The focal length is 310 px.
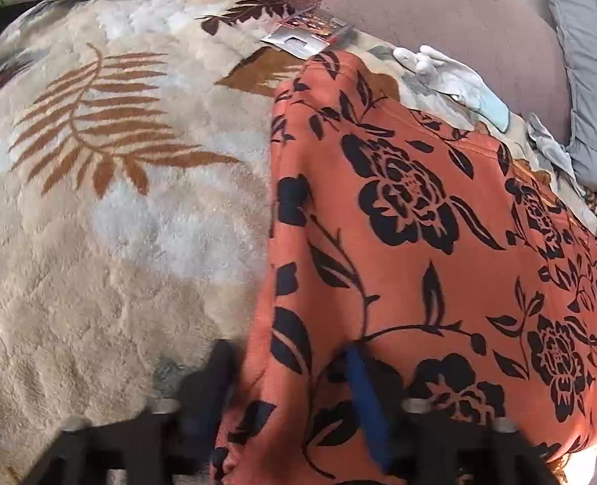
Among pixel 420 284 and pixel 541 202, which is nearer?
pixel 420 284

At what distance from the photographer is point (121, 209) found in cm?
13.1

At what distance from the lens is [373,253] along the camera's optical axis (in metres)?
0.124

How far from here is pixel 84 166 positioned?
13.4 cm

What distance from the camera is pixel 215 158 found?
0.533ft

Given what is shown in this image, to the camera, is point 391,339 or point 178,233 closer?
point 391,339

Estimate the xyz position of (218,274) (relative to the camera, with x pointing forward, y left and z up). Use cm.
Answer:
(13.2, 3.5, -1.4)

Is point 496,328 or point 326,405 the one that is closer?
point 326,405

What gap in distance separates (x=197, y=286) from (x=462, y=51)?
430 millimetres

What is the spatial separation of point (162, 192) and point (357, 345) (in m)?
0.114

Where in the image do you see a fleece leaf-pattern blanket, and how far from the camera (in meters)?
(96, 223), 0.123 meters

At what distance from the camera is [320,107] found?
6.11 inches

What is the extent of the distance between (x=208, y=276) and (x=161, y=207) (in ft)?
0.140

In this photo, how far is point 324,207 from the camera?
126 mm

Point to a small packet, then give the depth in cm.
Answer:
(302, 32), 25.9 cm

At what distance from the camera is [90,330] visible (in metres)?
0.102

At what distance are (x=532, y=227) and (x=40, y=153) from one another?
34.4cm

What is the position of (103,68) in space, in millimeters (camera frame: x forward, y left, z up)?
(174, 145, 137)

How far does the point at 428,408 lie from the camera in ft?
0.232
